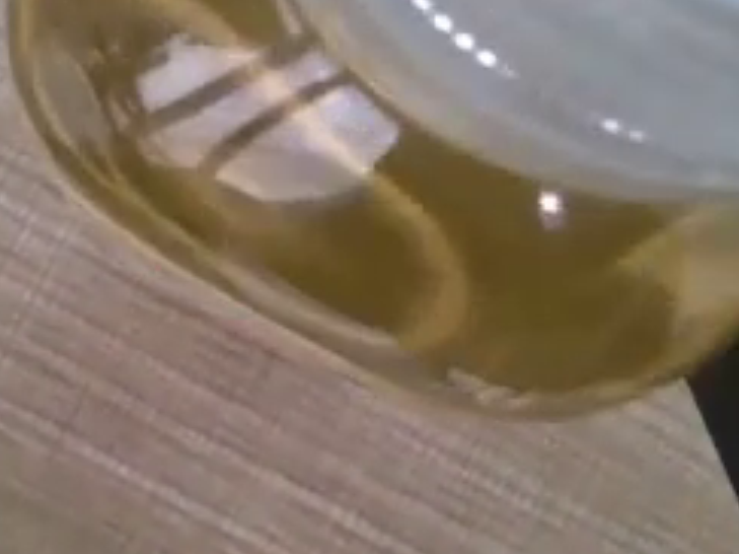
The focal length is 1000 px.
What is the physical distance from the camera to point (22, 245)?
17.8cm

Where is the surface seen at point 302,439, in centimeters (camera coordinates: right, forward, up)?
(-1.4, 18.9, -3.1)

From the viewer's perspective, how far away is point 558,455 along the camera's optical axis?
0.201 m

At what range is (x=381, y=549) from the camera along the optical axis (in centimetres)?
19.2

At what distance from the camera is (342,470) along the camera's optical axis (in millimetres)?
191

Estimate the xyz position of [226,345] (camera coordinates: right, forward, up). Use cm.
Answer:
(-2.8, 18.7, -1.3)

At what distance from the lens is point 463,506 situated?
7.73 inches

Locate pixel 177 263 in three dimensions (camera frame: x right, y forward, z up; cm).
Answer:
(-3.7, 18.5, 0.3)

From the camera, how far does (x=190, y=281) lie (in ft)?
0.610

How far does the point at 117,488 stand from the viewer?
0.181 m

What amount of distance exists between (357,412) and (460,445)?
21 millimetres

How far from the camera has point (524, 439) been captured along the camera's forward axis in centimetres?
19.9

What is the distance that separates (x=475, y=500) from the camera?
0.197 m
